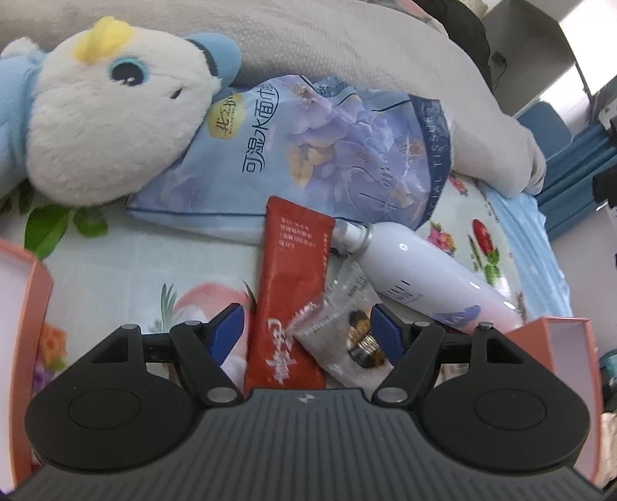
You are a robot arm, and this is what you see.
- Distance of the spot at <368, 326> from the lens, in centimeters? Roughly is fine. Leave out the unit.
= 19
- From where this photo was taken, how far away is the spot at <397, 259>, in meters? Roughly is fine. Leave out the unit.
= 0.21
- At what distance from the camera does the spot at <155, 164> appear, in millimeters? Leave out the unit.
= 141
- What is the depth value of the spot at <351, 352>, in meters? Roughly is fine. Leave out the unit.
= 0.18
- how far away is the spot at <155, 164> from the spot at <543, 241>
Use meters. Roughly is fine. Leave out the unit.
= 0.98
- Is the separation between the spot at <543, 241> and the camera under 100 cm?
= Yes
